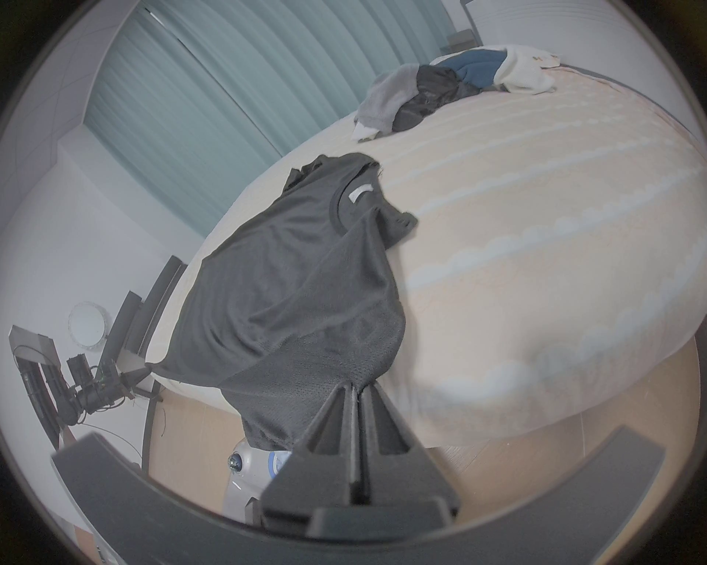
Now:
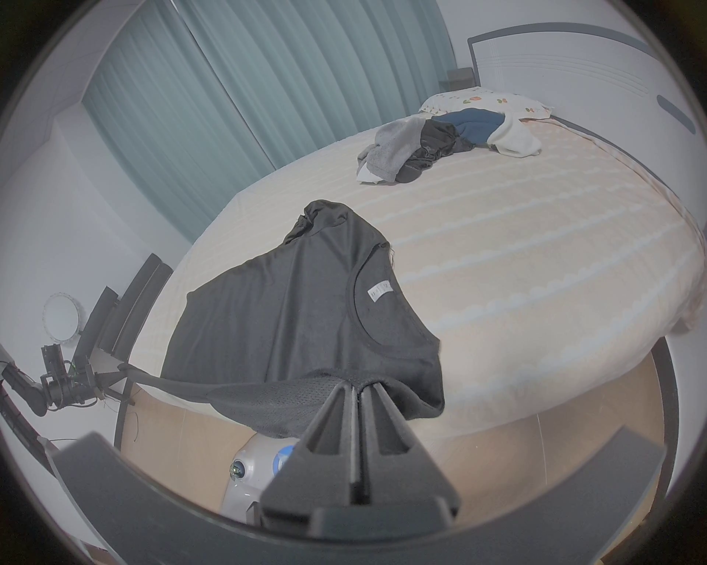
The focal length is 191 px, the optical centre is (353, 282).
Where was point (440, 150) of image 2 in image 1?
[442, 96]
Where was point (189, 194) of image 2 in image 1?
[201, 193]
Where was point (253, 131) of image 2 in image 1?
[255, 122]
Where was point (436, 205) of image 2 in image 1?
[440, 140]
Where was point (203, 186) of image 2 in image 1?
[214, 183]
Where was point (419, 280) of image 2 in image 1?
[421, 214]
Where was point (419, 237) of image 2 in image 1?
[420, 172]
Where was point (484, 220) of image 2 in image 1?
[501, 145]
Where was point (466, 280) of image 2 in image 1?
[487, 205]
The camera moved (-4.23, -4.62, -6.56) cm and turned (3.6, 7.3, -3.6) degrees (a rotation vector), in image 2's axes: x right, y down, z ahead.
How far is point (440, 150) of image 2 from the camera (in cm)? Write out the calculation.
Match in image 1: (442, 96)
Lens distortion: too large to triangulate
Estimated depth ≈ 42.8 cm
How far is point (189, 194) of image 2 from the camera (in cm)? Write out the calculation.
Match in image 1: (201, 193)
Lens distortion: too large to triangulate
Estimated depth ≈ 163.4 cm
